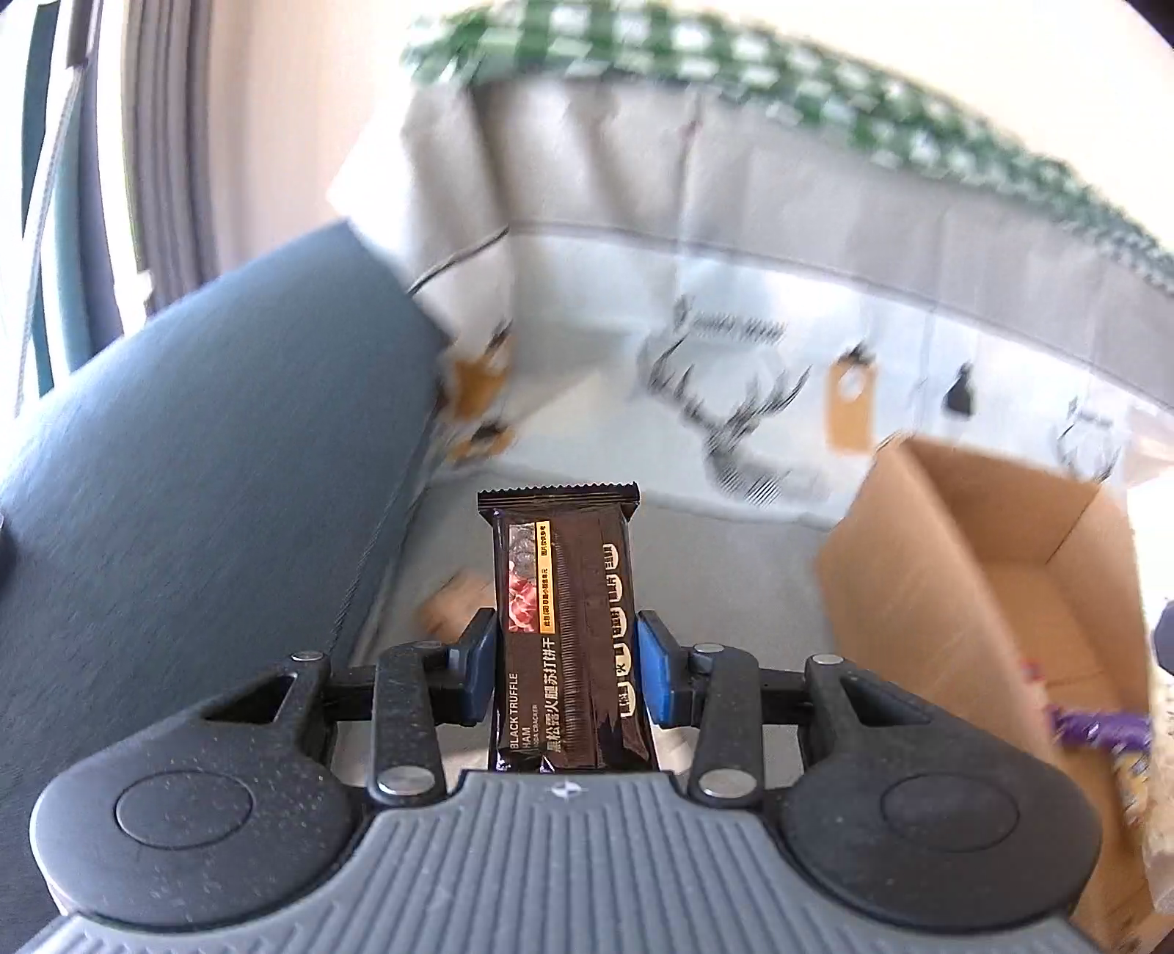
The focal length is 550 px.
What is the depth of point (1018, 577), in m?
0.366
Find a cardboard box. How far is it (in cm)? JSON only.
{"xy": [963, 568], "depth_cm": 22.0}
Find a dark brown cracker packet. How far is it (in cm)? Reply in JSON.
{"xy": [569, 707], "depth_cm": 10.8}
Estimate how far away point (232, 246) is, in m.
0.679
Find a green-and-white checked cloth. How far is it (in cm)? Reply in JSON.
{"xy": [894, 120], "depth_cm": 41.4}
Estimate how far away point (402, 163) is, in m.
0.390
